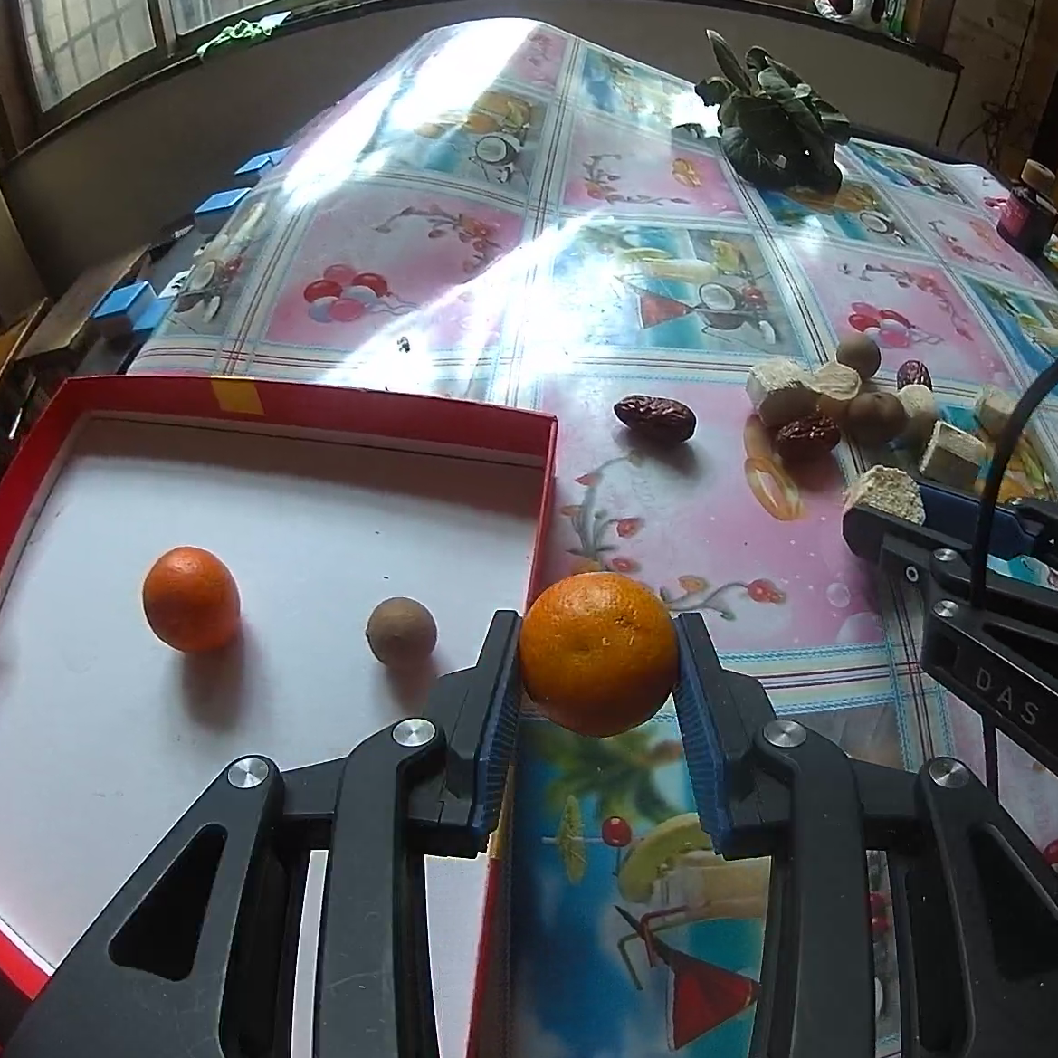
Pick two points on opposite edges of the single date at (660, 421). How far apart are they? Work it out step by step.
Actual span ≈ 3.4 cm
Endpoints: (612, 409), (695, 430)
Apparent span = sqrt((695 - 612)^2 + (430 - 409)^2) = 86 px
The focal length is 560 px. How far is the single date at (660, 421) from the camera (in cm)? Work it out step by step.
Depth = focal length * actual span / apparent span = 560 * 3.4 / 86 = 22.1 cm
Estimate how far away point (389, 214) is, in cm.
28.4
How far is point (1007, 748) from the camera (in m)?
0.152
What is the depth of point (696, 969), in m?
0.117
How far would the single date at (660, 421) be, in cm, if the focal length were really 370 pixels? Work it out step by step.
Depth = focal length * actual span / apparent span = 370 * 3.4 / 86 = 14.6 cm
